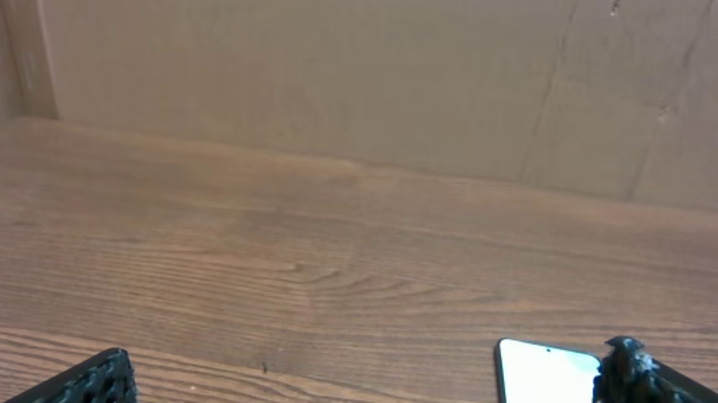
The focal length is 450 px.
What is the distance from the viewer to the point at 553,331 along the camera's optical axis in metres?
0.364

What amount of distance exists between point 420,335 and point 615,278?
0.744 feet

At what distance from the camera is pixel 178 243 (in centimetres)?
42.0

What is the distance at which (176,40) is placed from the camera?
0.598 meters

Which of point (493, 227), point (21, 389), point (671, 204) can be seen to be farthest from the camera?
point (671, 204)

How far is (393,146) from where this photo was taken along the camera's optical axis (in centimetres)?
62.2

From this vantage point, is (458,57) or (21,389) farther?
(458,57)

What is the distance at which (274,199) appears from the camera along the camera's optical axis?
0.513 metres

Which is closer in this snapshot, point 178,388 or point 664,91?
point 178,388

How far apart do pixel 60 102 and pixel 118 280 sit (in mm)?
431

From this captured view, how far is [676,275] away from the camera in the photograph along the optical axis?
1.491 feet

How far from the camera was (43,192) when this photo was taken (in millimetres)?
478

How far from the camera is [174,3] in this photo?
57.8 cm

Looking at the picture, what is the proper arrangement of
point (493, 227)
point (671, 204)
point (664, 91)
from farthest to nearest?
point (671, 204) → point (664, 91) → point (493, 227)

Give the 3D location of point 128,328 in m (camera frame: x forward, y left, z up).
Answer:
(0.323, 0.167, -0.092)

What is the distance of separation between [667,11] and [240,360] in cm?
57.8

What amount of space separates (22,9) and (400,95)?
1.709 feet

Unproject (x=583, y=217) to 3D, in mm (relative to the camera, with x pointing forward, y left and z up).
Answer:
(550, -273, -20)

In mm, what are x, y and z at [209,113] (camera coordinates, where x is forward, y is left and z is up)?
(634, 210, 124)

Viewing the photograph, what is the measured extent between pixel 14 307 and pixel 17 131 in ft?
1.303

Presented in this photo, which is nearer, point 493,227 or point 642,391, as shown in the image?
point 642,391

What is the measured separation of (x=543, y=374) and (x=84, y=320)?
33.4 centimetres

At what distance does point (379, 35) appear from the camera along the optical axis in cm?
56.4
